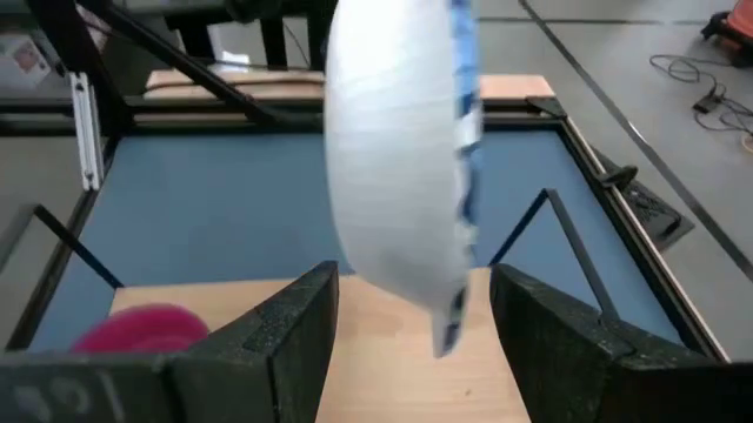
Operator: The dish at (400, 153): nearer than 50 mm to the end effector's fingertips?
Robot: Yes.
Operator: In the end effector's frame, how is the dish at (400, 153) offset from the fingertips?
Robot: Left: 5 mm, up: 34 mm, forward: 8 mm.
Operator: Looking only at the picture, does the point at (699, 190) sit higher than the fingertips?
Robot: Yes.
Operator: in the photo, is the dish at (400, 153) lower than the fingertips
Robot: No.
